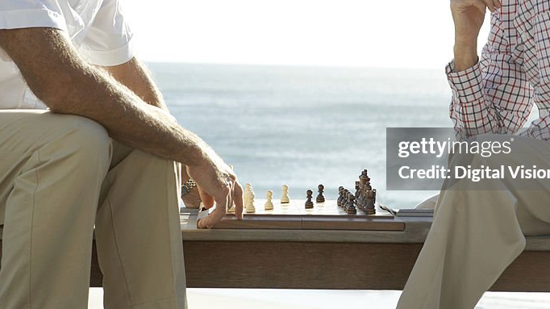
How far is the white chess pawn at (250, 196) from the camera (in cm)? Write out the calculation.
Edges: (248, 183), (250, 213)
Real span ≈ 8.9 cm
Span in the image = √((250 − 248)² + (213 − 183)²) = 30 px
Focal length ≈ 850 px
Depth = focal length × real span ÷ span in the image = 850 × 8.9 ÷ 30 = 252.2 cm
